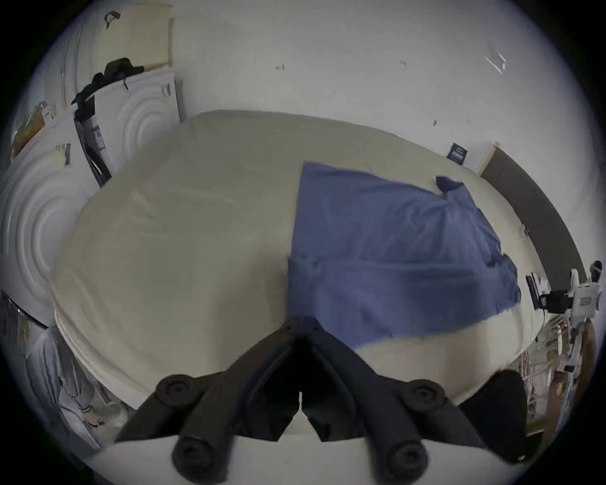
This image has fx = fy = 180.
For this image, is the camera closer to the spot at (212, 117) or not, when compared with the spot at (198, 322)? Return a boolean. false
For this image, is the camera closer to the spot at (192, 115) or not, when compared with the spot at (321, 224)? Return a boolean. false
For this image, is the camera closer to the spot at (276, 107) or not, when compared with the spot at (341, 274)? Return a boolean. false
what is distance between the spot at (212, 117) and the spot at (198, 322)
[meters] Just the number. 0.951
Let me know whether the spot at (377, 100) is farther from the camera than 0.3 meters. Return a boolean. true
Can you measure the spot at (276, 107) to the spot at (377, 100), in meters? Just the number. 0.590
